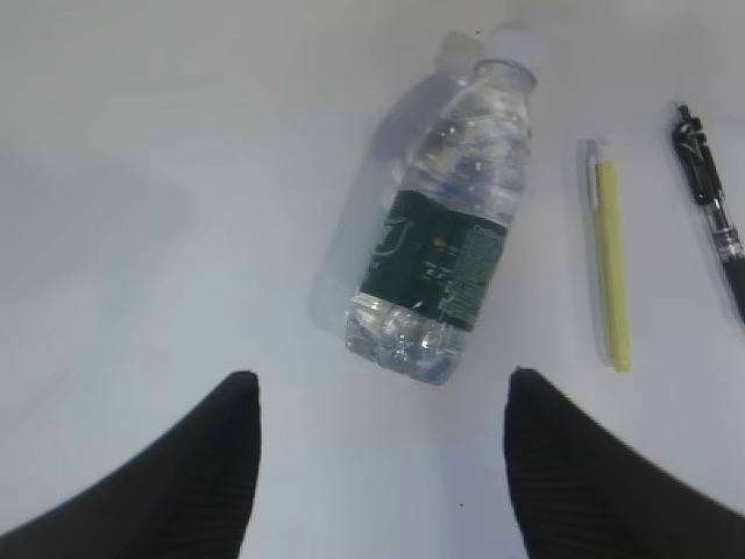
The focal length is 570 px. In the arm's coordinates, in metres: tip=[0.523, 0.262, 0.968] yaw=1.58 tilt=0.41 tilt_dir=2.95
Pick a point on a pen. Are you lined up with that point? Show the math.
Pen: at (601, 169)
Going straight down, the gripper lands at: (349, 338)
Offset right in the picture ≈ 0.139 m
Offset up in the picture ≈ 0.090 m
Picture right, in the arm's axes = (cos(yaw), sin(yaw)) = (cos(1.58), sin(1.58)) = (-0.009, 1.000)
Picture up, in the arm's axes = (-sin(yaw), cos(yaw)) = (-1.000, -0.009)
Move = offset right × picture right + offset up × picture up = 0.139 × (-0.009, 1.000) + 0.090 × (-1.000, -0.009) = (-0.091, 0.138) m
New position = tip + move = (0.523, 0.262) + (-0.091, 0.138) = (0.432, 0.400) m
Distance to move = √((-0.091)² + 0.138²) = 0.165 m
Lined up (within 0.02 m)? 0.165 ≥ 0.02, so no
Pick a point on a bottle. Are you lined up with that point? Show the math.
Bottle: at (417, 302)
Going straight down, the gripper lands at: (349, 338)
Offset right in the picture ≈ 0.029 m
Offset up in the picture ≈ 0.018 m
Picture right, in the arm's axes = (cos(yaw), sin(yaw)) = (cos(1.58), sin(1.58)) = (-0.009, 1.000)
Picture up, in the arm's axes = (-sin(yaw), cos(yaw)) = (-1.000, -0.009)
Move = offset right × picture right + offset up × picture up = 0.029 × (-0.009, 1.000) + 0.018 × (-1.000, -0.009) = (-0.018, 0.029) m
New position = tip + move = (0.523, 0.262) + (-0.018, 0.029) = (0.505, 0.291) m
Distance to move = √((-0.018)² + 0.029²) = 0.034 m
Lined up (within 0.02 m)? 0.034 ≥ 0.02, so no
